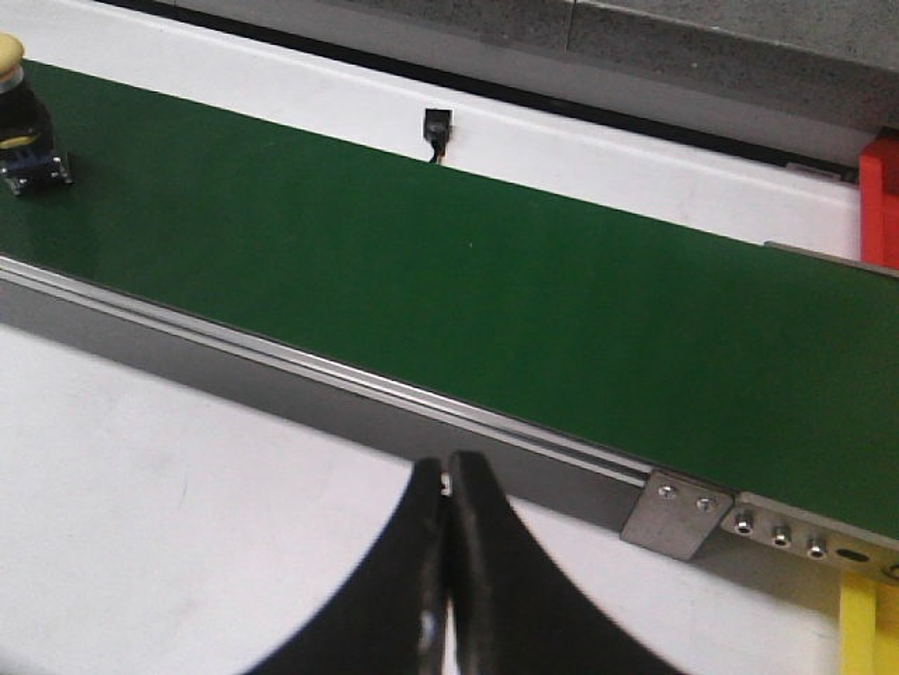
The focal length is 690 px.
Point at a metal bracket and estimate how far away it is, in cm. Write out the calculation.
Position in the image: (679, 509)
Edge pixels: (639, 498), (709, 533)
Apparent size = sqrt((709 - 639)^2 + (533 - 498)^2) = 78 px
Actual size: about 3.4 cm
Depth = focal length * actual size / apparent size = 690 * 3.4 / 78 = 30.1 cm
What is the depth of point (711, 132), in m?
0.53
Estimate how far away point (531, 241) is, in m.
0.36
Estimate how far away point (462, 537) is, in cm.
9.0
